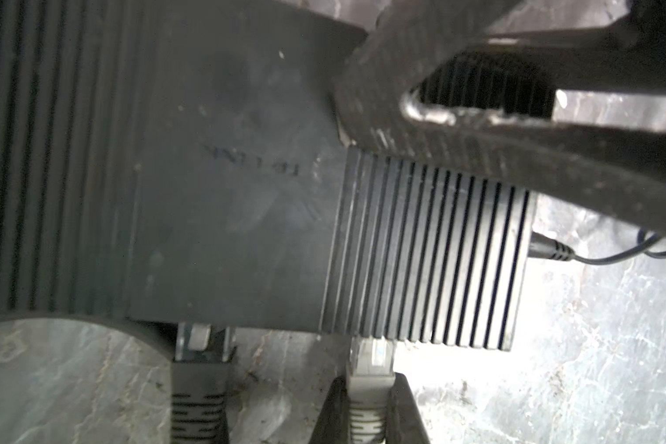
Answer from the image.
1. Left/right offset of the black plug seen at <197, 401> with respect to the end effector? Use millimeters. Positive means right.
-42
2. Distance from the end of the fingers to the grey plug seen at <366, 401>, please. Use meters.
0.016
